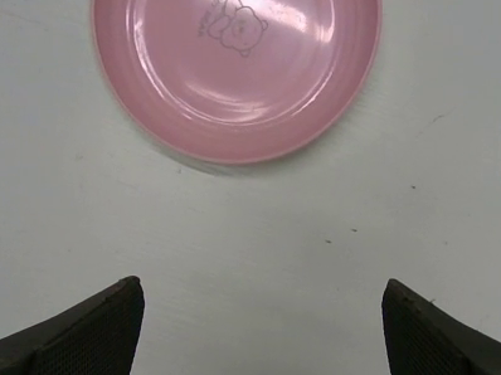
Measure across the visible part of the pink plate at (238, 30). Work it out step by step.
Physical size ≈ 19.9 cm
Edges: (97, 44), (377, 44)
Apparent size = 377 − 97 = 280 px
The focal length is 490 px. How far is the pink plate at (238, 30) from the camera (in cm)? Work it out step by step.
Depth = focal length × physical size ÷ apparent size = 490 × 19.9 ÷ 280 = 34.8 cm
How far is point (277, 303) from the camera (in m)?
0.393
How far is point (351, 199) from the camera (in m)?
0.384
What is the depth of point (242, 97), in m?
0.372
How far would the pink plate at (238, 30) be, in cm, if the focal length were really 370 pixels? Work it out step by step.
Depth = focal length × physical size ÷ apparent size = 370 × 19.9 ÷ 280 = 26.3 cm
